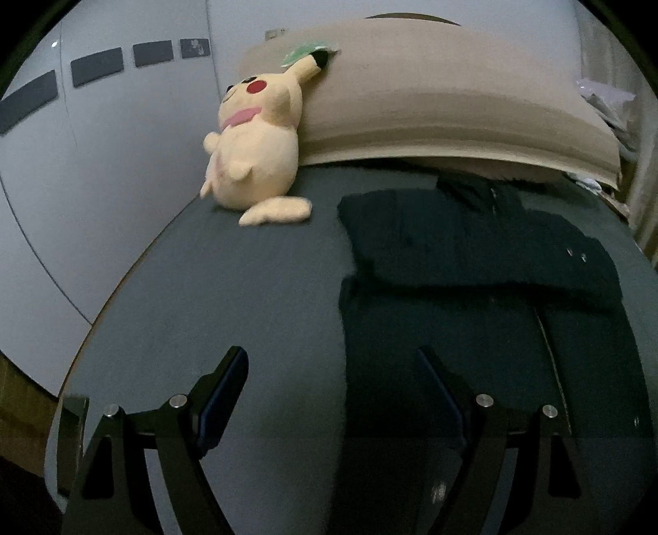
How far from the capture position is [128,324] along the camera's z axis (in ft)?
0.90

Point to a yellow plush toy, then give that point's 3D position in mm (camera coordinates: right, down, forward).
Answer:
(255, 152), at (-116, -210, 349)

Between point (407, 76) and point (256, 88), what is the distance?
12.61 inches

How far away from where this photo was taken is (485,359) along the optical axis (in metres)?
0.20

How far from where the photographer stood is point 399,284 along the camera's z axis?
0.854ft

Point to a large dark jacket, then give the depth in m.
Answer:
[473,288], 0.259 m

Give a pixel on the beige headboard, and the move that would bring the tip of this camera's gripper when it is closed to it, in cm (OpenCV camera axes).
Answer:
[432, 111], offset (22.0, -40.4, 27.8)

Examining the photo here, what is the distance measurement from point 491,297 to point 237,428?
30.0 cm

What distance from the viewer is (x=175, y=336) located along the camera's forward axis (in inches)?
10.17

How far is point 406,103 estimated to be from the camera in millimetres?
411

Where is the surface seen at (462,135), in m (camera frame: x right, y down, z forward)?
(0.294, -0.331, 0.427)

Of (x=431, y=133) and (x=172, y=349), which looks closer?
(x=172, y=349)

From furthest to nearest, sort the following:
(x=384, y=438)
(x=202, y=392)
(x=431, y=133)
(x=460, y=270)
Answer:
(x=431, y=133), (x=460, y=270), (x=384, y=438), (x=202, y=392)

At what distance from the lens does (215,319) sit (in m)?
0.27

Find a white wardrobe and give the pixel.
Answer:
[62, 173]

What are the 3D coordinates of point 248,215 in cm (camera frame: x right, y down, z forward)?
(-13.3, -11.6, 39.3)

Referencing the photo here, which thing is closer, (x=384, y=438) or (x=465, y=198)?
(x=384, y=438)

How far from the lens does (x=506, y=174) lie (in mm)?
488

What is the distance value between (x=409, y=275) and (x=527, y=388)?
7.08 inches

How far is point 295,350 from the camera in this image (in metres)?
0.24

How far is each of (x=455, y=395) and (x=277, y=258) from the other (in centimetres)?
28.9

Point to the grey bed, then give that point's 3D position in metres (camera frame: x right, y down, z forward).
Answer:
[206,296], at (-0.157, 0.014, 0.297)
